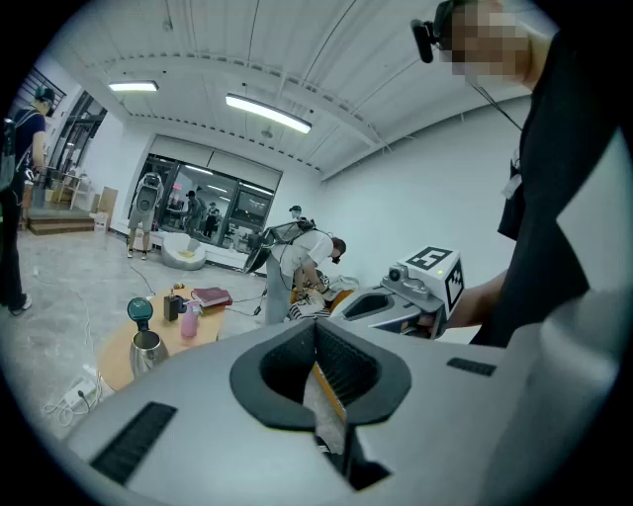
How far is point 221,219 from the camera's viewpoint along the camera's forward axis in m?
3.324

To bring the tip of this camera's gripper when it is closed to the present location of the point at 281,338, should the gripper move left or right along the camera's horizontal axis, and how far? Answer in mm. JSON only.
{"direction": "left", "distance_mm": 28}

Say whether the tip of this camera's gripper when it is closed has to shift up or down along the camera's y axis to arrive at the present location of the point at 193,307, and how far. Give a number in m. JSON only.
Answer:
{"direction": "down", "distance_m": 0.239}

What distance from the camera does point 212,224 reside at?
325.5 cm

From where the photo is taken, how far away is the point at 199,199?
120.87 inches

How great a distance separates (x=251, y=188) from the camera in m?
3.424

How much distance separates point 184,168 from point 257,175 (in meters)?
1.949

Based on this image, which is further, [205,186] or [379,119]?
[205,186]

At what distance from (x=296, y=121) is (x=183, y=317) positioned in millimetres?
2335

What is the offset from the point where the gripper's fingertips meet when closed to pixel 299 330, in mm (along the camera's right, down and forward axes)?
(-18, 0, -19)

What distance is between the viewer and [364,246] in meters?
2.111

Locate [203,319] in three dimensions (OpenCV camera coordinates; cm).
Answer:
(-67.4, 42.5, 72.8)

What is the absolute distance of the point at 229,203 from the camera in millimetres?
3336

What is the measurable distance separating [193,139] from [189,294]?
388.5cm

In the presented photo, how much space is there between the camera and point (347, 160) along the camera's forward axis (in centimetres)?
261.6

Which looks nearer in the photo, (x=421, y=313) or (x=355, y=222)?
(x=421, y=313)

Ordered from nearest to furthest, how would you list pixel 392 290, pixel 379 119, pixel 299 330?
pixel 299 330 < pixel 392 290 < pixel 379 119

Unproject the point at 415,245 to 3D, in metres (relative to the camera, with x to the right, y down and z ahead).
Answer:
(1.078, -0.043, 1.415)

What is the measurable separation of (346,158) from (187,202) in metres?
3.898

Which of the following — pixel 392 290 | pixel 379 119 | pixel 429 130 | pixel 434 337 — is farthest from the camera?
pixel 379 119

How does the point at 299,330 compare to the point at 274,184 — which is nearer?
the point at 299,330

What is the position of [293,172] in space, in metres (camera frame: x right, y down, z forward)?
(-0.543, -1.948, 3.489)

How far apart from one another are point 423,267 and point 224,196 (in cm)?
415.8

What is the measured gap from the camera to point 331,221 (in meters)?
3.014

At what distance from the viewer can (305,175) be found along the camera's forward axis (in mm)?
3594

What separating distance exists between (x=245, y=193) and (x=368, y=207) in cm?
293.7

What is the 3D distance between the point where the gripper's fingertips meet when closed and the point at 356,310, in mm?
85
